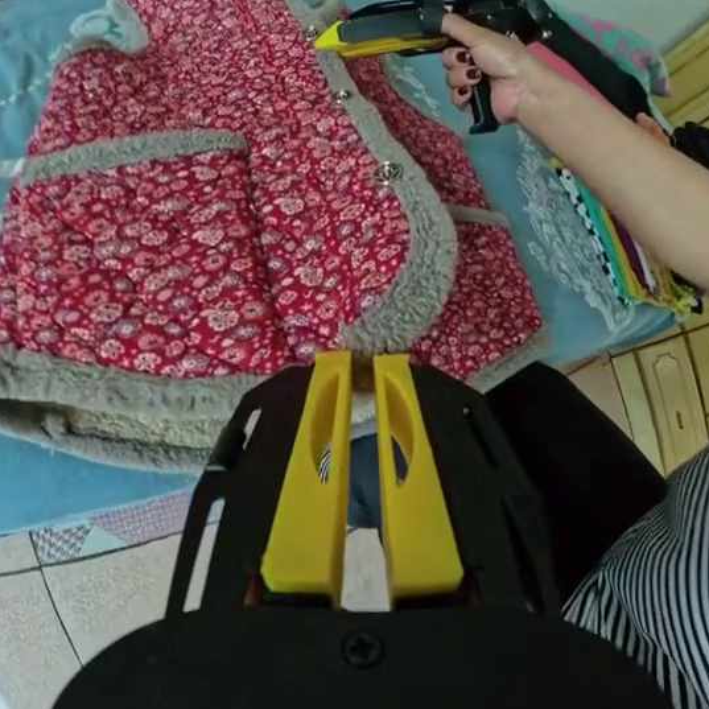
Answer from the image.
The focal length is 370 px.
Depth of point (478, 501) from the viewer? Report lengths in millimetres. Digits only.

75

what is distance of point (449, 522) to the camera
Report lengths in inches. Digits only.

3

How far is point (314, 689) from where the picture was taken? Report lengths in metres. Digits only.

0.04

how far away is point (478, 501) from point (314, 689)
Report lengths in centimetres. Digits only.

5

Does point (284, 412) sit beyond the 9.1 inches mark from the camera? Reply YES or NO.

NO

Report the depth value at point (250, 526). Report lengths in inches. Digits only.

3

